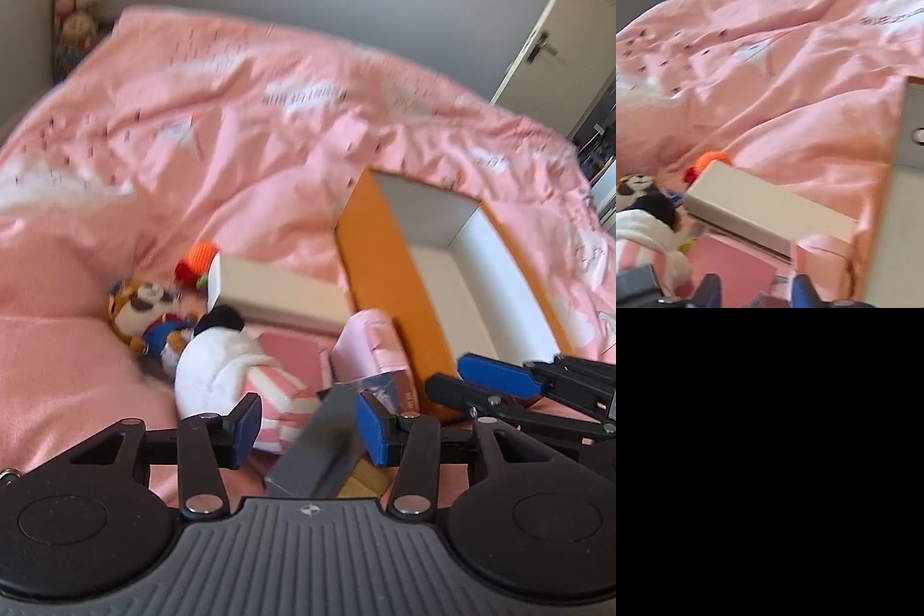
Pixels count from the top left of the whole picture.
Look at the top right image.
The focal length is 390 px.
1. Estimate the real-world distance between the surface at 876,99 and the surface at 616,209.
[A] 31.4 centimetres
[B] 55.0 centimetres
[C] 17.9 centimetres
A
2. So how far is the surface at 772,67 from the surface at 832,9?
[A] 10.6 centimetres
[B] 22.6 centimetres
B
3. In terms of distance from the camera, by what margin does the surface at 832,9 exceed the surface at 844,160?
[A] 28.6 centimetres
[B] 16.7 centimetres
A
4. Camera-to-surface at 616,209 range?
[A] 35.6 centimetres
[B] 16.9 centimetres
A
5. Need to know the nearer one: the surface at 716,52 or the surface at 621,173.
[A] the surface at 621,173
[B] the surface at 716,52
A
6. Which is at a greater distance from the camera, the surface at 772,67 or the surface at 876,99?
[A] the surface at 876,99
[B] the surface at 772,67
B
